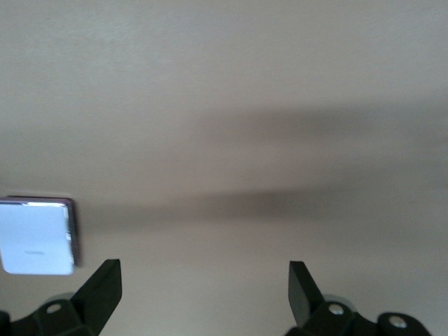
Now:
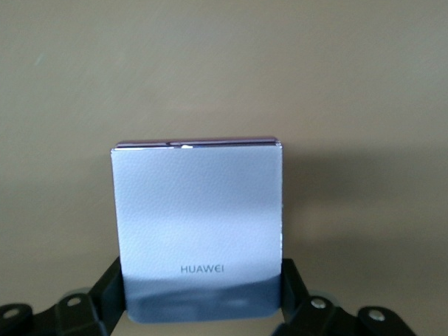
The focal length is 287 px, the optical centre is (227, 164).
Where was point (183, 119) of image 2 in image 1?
[48, 136]
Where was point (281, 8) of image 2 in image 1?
[98, 72]
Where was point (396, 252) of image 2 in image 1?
[180, 216]
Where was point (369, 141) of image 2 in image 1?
[158, 152]
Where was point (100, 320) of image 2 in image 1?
on the gripper
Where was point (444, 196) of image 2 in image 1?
[205, 185]
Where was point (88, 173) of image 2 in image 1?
out of view
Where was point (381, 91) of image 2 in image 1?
[163, 123]
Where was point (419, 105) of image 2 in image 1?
[186, 133]
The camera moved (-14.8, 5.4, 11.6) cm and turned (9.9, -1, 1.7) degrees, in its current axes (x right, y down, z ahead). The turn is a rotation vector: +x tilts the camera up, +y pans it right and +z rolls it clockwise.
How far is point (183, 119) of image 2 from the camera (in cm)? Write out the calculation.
In image 1: (48, 136)
Lens distortion: small
Without the rotation = (48, 136) rotated by (-9.9, 1, -1.7) degrees = (55, 191)
Shift in x = 55 − 183 = -128 px
Pixels from centre = 55 − 227 = -172 px
Depth = (focal length × move right − pixels from centre × move ahead) ÷ shift = (287 × (-14.8) − (-172) × 11.6) ÷ (-128) = (-4247.6 − (-1995.2)) ÷ (-128) = -2252.4 ÷ (-128) = 17.6 cm
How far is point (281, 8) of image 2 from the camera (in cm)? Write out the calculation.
In image 1: (98, 72)
Lens distortion: small
Without the rotation = (98, 72) rotated by (-9.9, 1, -1.7) degrees = (107, 128)
Shift in x = 107 − 281 = -174 px
Pixels from centre = 107 − 227 = -120 px
Depth = (focal length × move right − pixels from centre × move ahead) ÷ shift = (287 × (-14.8) − (-120) × 11.6) ÷ (-174) = (-4247.6 − (-1392)) ÷ (-174) = -2855.6 ÷ (-174) = 16.4 cm
